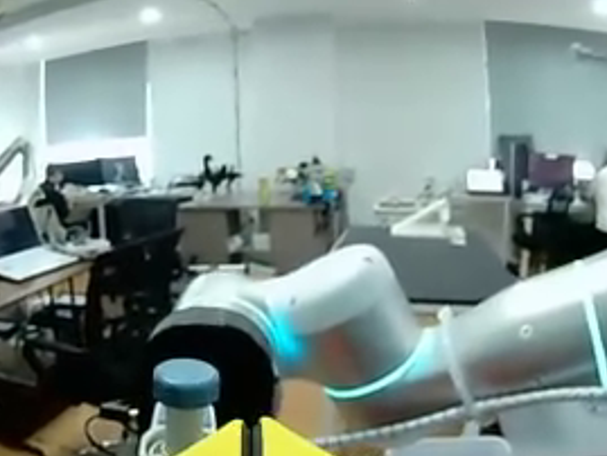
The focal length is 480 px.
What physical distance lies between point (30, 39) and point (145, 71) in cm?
142.6

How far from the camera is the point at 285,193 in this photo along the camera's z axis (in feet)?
12.757

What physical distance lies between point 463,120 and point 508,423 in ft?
11.341

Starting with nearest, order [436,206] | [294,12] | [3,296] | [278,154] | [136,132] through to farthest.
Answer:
[3,296], [436,206], [294,12], [278,154], [136,132]

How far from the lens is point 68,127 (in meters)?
5.413

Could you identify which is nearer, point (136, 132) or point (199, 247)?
point (199, 247)

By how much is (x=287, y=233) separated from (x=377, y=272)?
3274mm

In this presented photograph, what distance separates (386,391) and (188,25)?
4972mm

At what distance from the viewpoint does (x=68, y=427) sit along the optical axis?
184.7 centimetres

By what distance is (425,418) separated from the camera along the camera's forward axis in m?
0.339

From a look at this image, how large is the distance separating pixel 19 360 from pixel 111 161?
11.826 ft

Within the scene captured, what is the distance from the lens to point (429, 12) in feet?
13.904

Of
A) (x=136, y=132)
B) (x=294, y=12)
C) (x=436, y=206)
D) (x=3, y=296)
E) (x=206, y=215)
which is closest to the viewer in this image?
(x=3, y=296)

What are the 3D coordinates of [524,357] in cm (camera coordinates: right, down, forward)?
(16.2, 9.1, 31.2)

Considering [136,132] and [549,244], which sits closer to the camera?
[549,244]

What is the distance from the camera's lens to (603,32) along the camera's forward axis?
413.6cm

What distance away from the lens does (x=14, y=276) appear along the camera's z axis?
5.315ft

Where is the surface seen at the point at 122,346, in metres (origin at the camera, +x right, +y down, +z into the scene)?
(-0.578, 0.384, 1.437)

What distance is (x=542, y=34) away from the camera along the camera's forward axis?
4294 mm

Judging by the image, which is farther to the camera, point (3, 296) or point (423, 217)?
point (423, 217)

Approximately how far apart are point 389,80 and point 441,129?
2.334ft

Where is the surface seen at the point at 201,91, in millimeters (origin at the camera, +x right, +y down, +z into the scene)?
(-1091, -1512, 5045)

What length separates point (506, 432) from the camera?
168.7cm
